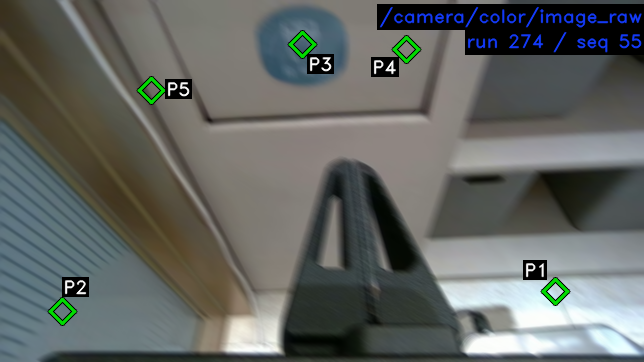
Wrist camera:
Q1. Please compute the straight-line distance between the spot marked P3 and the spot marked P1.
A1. 86.6 centimetres

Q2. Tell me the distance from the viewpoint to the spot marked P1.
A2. 80.7 centimetres

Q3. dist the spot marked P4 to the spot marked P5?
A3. 30.2 centimetres

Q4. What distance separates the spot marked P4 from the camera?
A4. 35.8 centimetres

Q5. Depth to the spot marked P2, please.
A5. 37.7 centimetres

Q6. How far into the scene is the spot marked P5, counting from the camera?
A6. 38.8 centimetres

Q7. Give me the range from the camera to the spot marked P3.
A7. 35.4 centimetres

